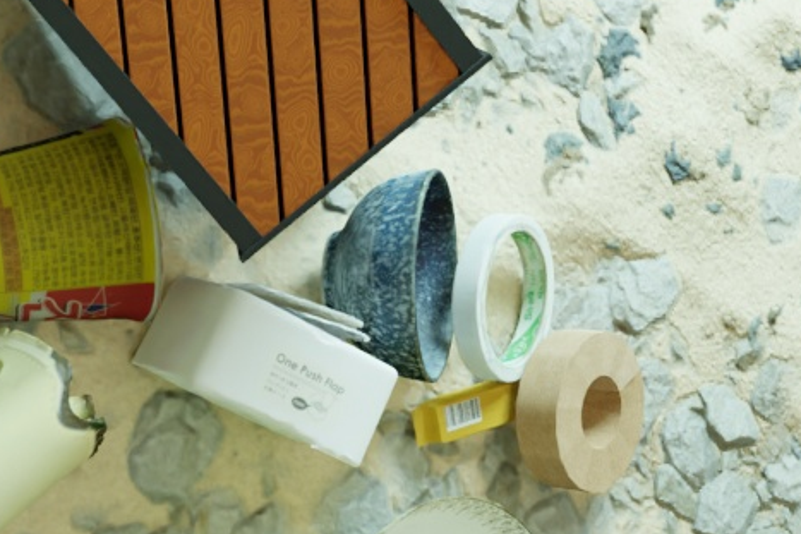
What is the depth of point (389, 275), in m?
0.812
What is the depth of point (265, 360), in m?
0.748
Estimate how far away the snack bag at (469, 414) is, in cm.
90.5
